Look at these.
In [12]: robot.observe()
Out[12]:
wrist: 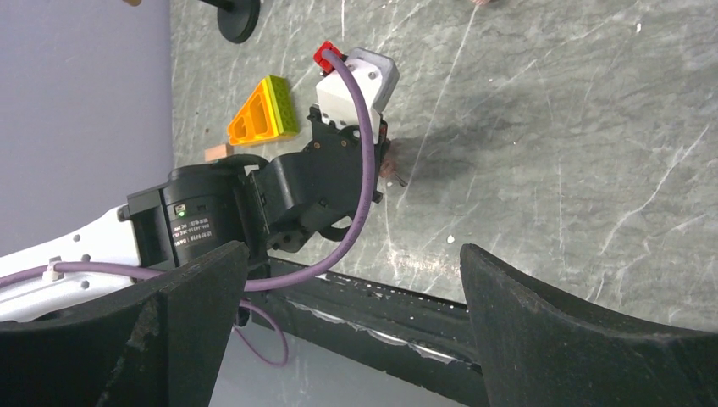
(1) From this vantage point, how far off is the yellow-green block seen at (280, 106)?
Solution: approx. 56.5cm
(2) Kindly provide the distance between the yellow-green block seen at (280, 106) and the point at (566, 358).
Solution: approx. 55.3cm
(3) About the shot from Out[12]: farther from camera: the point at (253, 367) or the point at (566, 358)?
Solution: the point at (253, 367)
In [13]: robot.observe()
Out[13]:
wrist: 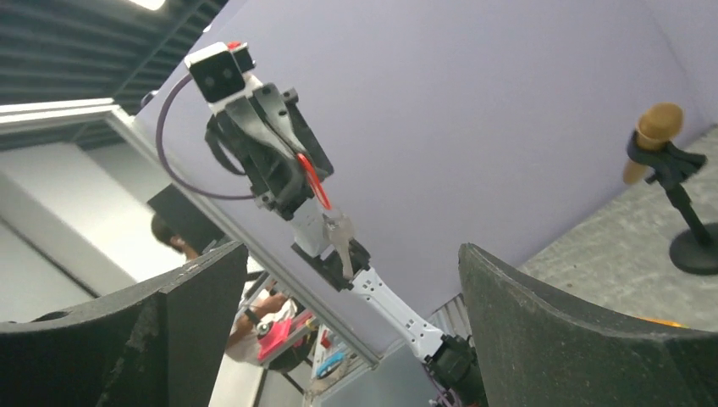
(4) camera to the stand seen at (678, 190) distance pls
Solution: approx. 55.9cm
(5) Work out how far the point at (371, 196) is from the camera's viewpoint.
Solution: approx. 89.7cm
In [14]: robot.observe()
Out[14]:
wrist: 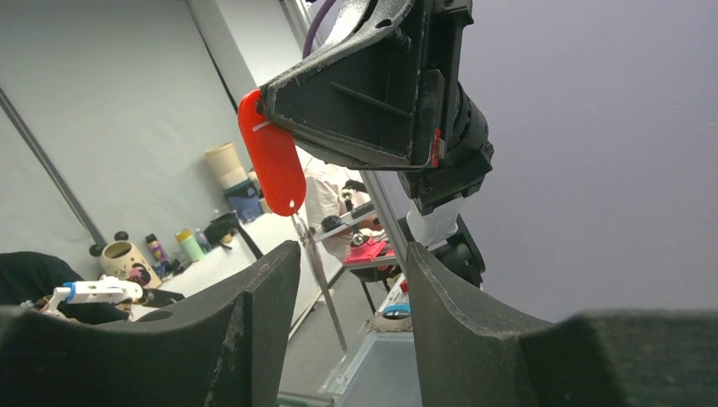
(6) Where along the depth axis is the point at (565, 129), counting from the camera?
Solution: approx. 64.9cm
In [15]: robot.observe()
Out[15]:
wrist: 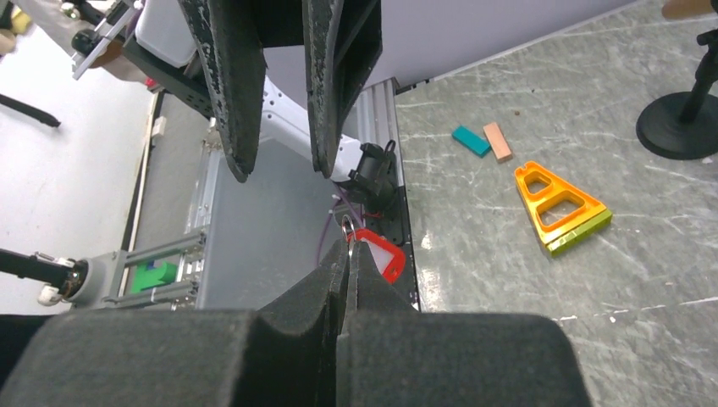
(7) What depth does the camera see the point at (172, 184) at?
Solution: approx. 238.9cm
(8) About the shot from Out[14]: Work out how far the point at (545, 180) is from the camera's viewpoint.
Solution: approx. 70.3cm
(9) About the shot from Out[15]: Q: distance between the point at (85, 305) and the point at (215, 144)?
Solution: approx. 51.1cm
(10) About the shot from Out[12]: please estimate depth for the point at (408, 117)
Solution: approx. 45.6cm
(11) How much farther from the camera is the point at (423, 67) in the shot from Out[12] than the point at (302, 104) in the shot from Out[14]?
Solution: 30.2cm
